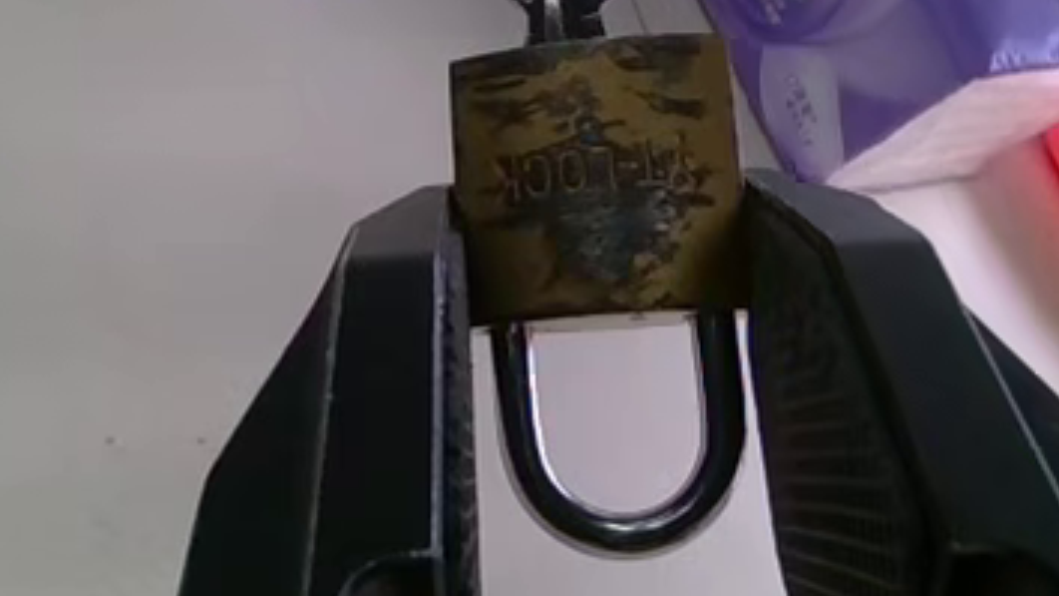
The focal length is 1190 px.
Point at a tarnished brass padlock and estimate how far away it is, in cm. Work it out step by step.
Position in the image: (596, 154)
Edge pixels: (463, 224), (737, 212)
Apparent size = √((737 - 463)² + (224 - 212)²) = 274 px
True size ≈ 2.2 cm
Distance from the camera = focal length · true size / apparent size = 1190 · 2.2 / 274 = 9.6 cm
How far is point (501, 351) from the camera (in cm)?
9.8
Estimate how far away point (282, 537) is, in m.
0.063
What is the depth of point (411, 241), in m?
0.088
